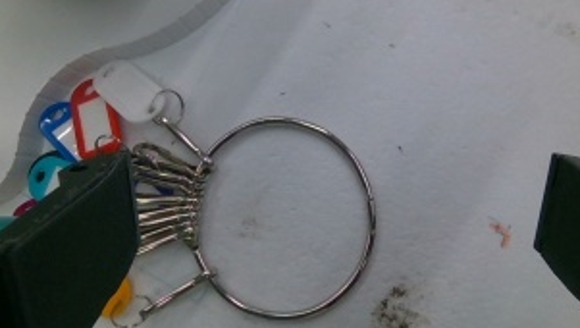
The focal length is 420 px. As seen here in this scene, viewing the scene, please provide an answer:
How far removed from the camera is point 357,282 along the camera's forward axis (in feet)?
0.593

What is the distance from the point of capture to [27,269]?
0.060 metres

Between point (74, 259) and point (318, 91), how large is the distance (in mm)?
140

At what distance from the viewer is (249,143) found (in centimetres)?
19.5

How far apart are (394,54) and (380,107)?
0.025 metres

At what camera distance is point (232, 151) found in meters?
0.196

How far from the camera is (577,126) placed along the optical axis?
0.564 ft

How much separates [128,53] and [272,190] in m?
0.100

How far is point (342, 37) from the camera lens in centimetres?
19.3

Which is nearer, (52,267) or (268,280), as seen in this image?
(52,267)

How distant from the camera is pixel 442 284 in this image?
0.574 feet

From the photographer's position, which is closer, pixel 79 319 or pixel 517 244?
pixel 79 319

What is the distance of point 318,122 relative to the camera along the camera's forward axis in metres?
0.191

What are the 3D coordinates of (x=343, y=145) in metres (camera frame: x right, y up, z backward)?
(0.024, 0.008, -0.186)

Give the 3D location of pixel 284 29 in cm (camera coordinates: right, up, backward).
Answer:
(-0.3, 6.4, -19.8)

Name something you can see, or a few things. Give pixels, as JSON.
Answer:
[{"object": "large metal key ring", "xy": [370, 205]}]

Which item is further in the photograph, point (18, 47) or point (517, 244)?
point (18, 47)

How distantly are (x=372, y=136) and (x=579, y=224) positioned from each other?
11.2 cm
